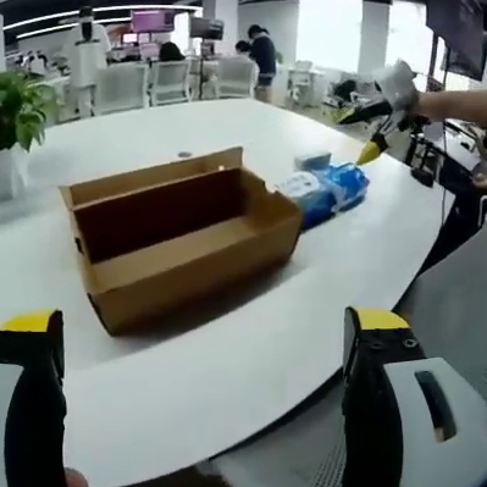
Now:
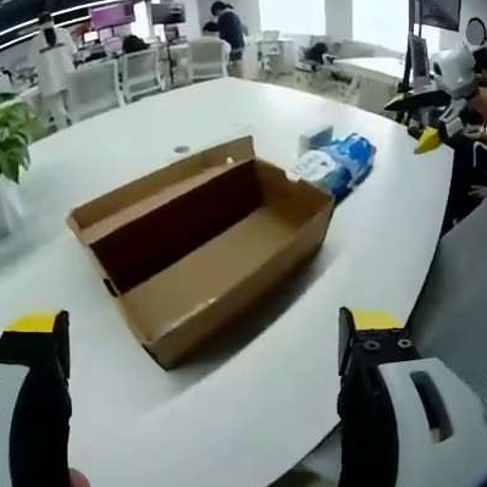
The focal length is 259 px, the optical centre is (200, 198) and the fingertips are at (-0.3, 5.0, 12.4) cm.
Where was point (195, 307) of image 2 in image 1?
[147, 273]
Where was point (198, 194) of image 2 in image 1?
[180, 189]
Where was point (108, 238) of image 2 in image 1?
[91, 208]
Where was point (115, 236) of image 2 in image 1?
[98, 207]
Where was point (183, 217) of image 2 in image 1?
[163, 206]
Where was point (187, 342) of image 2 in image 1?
[135, 309]
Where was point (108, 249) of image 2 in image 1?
[89, 218]
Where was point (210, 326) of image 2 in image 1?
[161, 299]
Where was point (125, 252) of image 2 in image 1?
[103, 224]
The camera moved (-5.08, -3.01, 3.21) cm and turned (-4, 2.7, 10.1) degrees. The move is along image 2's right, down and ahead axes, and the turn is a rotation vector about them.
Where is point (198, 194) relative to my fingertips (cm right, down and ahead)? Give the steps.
Match in image 1: (180, 189)
Lens distortion: small
Without the rotation = (180, 189) rotated by (4, -2.7, -10.1) degrees = (165, 176)
Disparity in x = 165 − 198 = -33 px
Pixels from centre = 165 − 200 = -35 px
Depth = (focal length × move right − pixels from centre × move ahead) ÷ disparity = (259 × (-5.08) − (-35) × 3.21) ÷ (-33) = (-1315.72 − (-112.35)) ÷ (-33) = -1203.37 ÷ (-33) = 36.5 cm
Right of the camera = (x − centre x) × depth ÷ focal length = (198 − 200) × 36.5 ÷ 259 = -0.3 cm
Down from the camera = (y − centre y) × depth ÷ focal length = (194 − 198) × 36.5 ÷ 259 = -0.6 cm
From the fingertips = (right, down, depth) − fingertips = (-0.3, -0.6, 36.5) − (-0.3, 5.0, 12.4) = (0.0, -5.6, 24.1) cm
Would the fingertips close on that exact spot? no
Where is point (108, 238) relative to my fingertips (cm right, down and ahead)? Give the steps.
Match in image 1: (91, 208)
Lens distortion: too large to triangulate
Estimated depth ≈ 30.4 cm
Right of the camera ≈ -11.4 cm
Down from the camera ≈ 4.9 cm
From the fingertips = (right, down, depth) − fingertips = (-11.4, 4.9, 30.4) − (-0.3, 5.0, 12.4) = (-11.1, -0.1, 18.0) cm
Would the fingertips close on that exact spot? no
